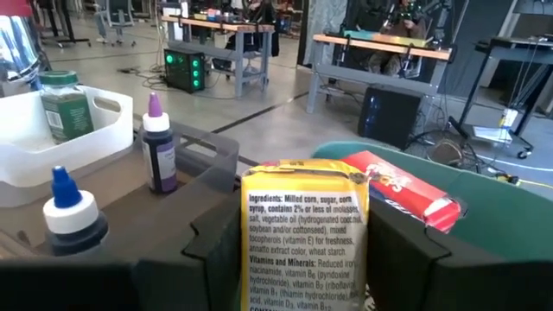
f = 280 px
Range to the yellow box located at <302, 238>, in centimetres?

~8.4 cm.

